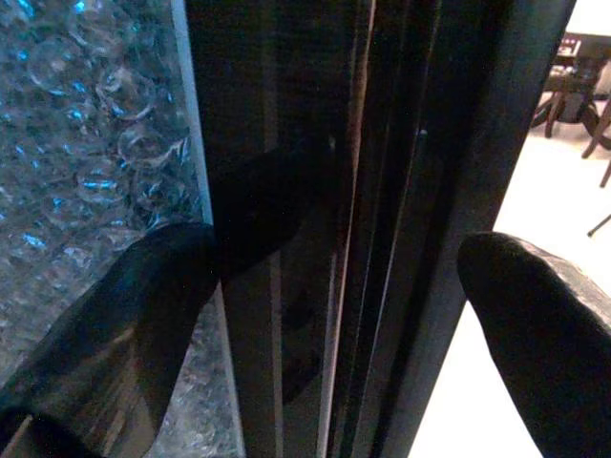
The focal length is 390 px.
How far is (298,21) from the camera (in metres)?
0.067

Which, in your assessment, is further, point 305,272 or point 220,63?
point 305,272

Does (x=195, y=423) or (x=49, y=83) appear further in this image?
(x=195, y=423)

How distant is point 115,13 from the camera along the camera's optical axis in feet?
0.230

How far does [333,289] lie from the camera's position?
0.105m

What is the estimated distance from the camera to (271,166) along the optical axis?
8.1 centimetres

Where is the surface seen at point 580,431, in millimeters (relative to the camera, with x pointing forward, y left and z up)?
(61, -44, -33)

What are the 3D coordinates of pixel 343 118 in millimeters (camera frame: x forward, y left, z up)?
(76, -8, 21)

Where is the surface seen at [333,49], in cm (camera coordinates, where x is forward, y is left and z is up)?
(6.9, -0.5, 3.2)

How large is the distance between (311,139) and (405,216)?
0.113 feet

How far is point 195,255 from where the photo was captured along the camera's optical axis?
0.276 ft

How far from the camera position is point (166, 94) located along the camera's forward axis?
8.0 cm

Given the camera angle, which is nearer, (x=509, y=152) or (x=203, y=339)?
(x=509, y=152)

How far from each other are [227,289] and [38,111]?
0.058 metres

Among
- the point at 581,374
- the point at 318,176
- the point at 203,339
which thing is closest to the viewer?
the point at 581,374

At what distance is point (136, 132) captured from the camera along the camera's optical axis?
0.269 ft

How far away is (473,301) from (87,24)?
0.344ft

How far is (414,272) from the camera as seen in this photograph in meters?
0.107

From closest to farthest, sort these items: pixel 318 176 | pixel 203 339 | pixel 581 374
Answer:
pixel 581 374, pixel 318 176, pixel 203 339

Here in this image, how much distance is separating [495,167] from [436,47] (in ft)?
0.102

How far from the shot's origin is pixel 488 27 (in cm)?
7.4

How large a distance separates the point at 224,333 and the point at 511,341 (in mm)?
77

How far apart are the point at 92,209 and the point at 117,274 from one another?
30mm
